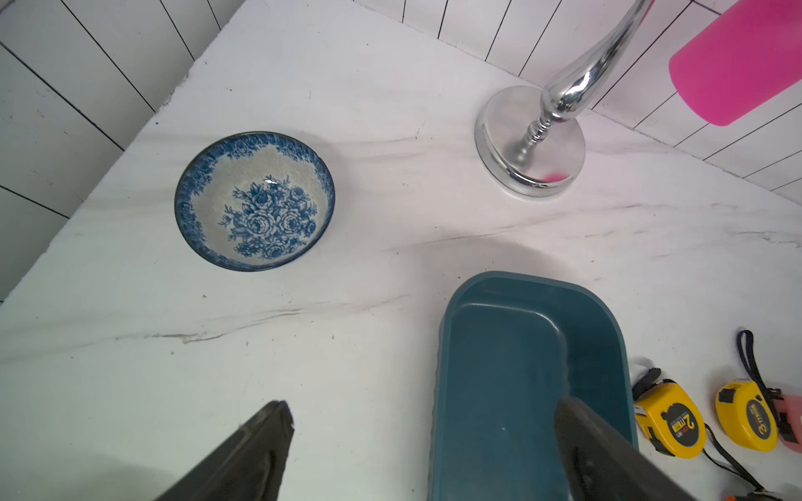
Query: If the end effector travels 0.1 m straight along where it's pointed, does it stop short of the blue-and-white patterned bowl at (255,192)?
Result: yes
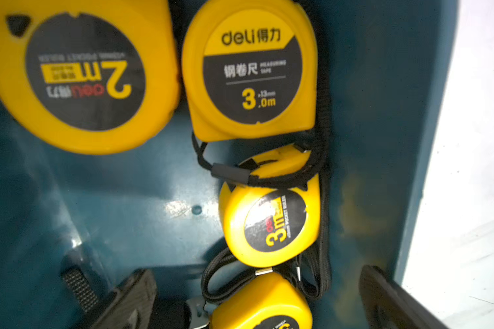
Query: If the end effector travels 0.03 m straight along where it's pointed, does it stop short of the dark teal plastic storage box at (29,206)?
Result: no
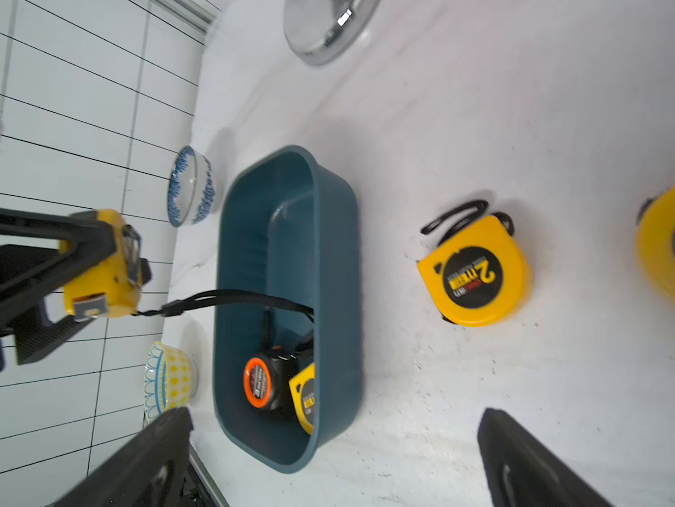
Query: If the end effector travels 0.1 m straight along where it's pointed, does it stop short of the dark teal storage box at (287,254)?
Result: yes
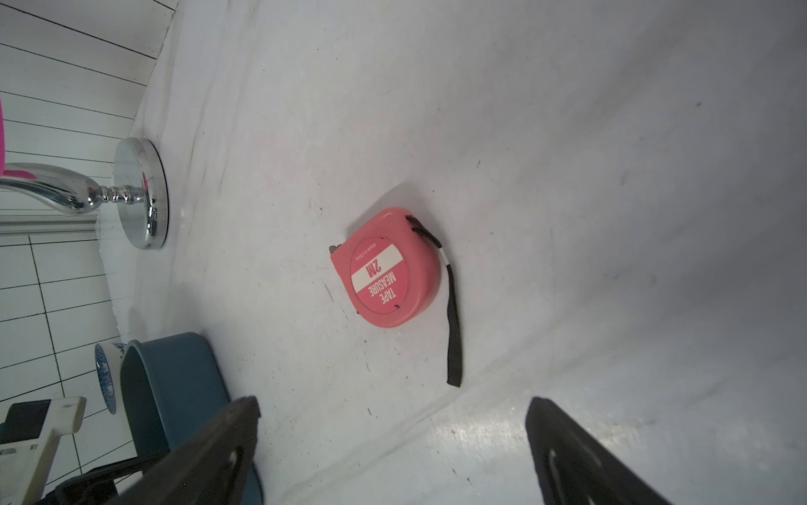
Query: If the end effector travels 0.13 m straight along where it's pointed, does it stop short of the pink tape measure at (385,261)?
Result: no
